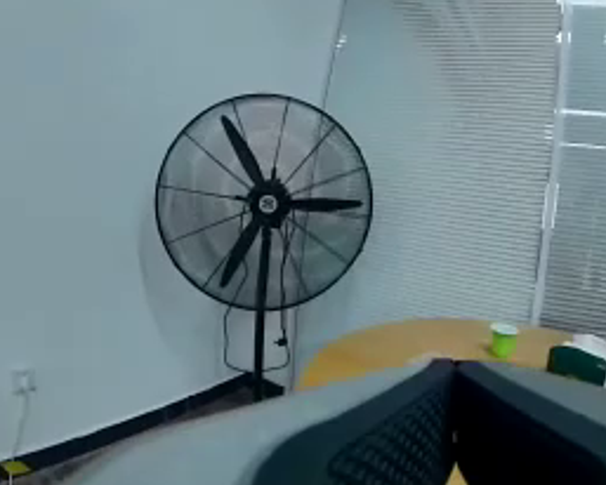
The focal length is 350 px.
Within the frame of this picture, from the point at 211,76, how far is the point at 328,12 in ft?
2.232

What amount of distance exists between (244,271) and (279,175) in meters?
0.380

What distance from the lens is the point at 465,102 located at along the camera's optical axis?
1211 mm

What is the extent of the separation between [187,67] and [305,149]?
0.586 meters

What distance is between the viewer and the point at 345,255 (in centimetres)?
135.6

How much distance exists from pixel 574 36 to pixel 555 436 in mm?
1477

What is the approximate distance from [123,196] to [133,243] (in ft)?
0.571

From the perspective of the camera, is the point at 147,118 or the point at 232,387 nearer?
the point at 147,118

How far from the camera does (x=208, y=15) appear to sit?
134.4 centimetres

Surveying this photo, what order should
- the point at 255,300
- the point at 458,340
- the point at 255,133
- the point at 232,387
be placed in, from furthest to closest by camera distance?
the point at 232,387, the point at 255,300, the point at 255,133, the point at 458,340

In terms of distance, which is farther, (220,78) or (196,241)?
(220,78)

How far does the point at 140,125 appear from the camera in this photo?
129.1cm

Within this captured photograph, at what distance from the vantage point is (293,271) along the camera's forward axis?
1416 mm

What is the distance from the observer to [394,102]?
1412mm

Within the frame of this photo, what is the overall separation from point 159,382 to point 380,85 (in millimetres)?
1580

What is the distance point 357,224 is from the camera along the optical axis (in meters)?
1.346

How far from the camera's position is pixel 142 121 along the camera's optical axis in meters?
1.291

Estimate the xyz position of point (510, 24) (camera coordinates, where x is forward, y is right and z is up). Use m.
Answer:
(1.064, 0.755, 0.867)

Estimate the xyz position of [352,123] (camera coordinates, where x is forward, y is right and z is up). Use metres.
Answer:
(1.552, 0.201, 0.533)

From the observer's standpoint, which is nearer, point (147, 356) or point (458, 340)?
point (458, 340)

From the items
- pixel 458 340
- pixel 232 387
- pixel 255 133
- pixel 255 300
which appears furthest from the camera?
pixel 232 387

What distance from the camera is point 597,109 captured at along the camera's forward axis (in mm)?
884

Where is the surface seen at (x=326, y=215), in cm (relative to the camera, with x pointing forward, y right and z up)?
(138.6, 8.6, 10.2)
